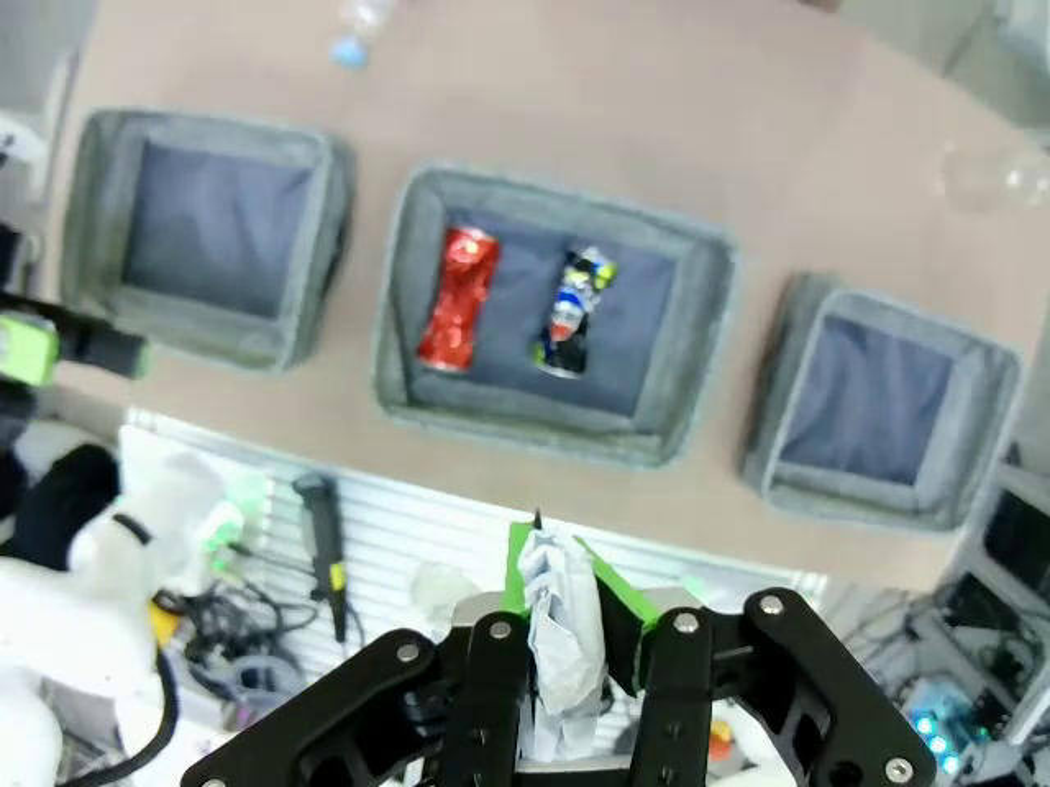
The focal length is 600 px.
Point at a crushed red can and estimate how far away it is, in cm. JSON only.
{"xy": [471, 250], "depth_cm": 49.0}
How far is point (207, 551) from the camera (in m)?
0.713
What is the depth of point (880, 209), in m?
0.520
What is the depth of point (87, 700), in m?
1.759
